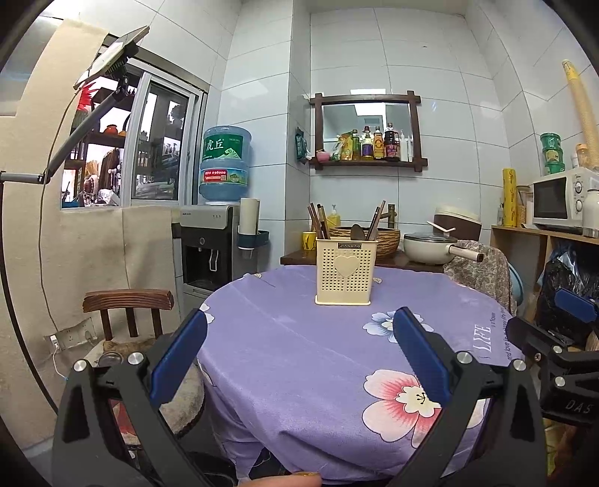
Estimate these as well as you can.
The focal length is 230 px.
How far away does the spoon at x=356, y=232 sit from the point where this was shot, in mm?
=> 548 millimeters.
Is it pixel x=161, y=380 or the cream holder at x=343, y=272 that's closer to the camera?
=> Pixel x=161, y=380.
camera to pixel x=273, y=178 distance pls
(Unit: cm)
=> 120.0 centimeters.
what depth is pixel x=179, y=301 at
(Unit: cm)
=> 111.9 centimeters.
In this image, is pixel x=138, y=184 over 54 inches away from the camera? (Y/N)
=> N.
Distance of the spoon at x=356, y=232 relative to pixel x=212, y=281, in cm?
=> 84.8 centimeters.
